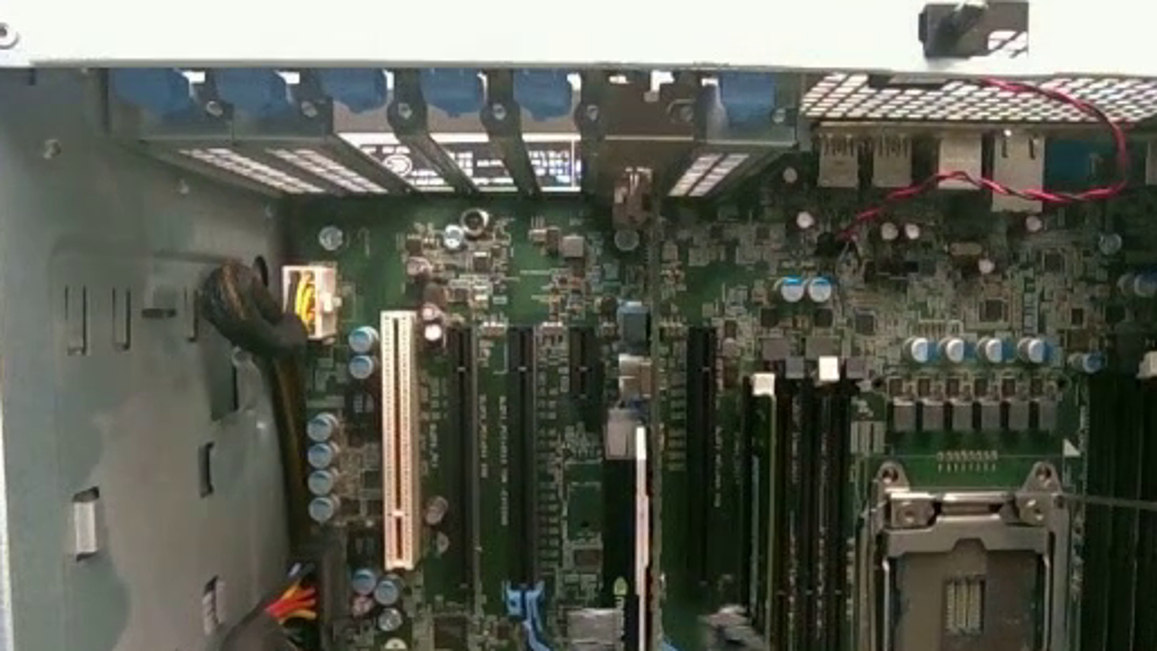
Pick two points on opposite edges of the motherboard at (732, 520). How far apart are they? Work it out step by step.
True size ~ 27.6 cm
Edges: (347, 555), (1130, 485)
Size in the image = sqrt((1130 - 347)**2 + (555 - 485)**2) = 786 px
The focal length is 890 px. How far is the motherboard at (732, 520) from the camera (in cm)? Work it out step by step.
Depth = focal length * true size / size in the image = 890 * 27.6 / 786 = 31.3 cm
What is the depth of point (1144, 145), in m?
0.286
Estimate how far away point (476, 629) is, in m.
0.309
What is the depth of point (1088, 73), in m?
0.156
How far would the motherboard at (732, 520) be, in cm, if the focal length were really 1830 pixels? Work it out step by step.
Depth = focal length * true size / size in the image = 1830 * 27.6 / 786 = 64.3 cm
